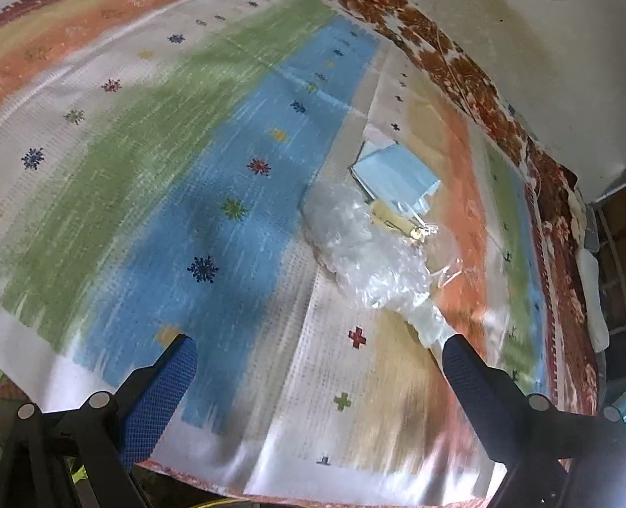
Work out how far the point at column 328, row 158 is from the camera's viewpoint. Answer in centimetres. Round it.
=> 34 centimetres.
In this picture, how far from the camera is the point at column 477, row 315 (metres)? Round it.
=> 0.39 metres.
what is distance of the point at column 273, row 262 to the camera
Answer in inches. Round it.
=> 10 inches.
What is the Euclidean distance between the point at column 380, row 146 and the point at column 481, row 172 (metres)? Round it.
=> 0.37 metres.
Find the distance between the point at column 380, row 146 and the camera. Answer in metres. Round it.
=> 0.40 metres.
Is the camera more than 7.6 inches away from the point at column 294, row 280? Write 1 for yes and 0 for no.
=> 1
